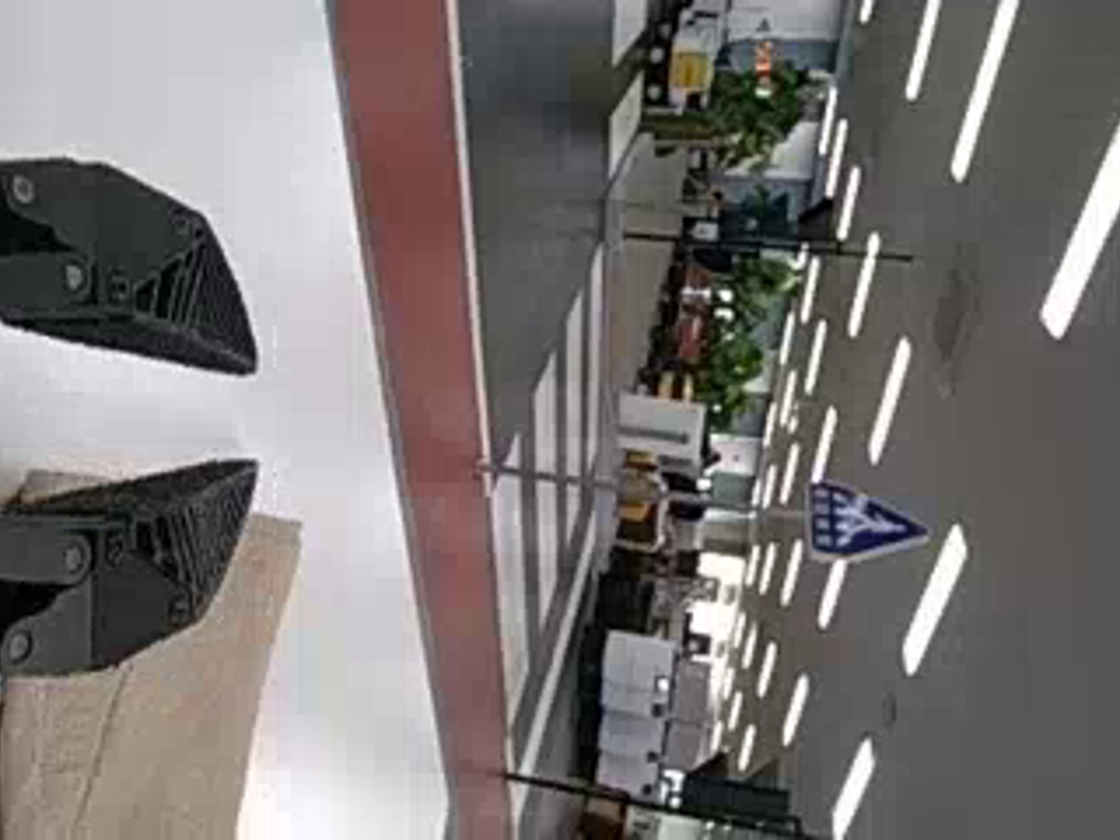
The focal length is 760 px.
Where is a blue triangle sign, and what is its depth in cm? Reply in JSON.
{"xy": [866, 523], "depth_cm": 320.5}
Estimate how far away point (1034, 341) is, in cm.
409.4
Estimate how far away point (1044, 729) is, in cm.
355.9
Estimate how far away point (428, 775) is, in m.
0.77
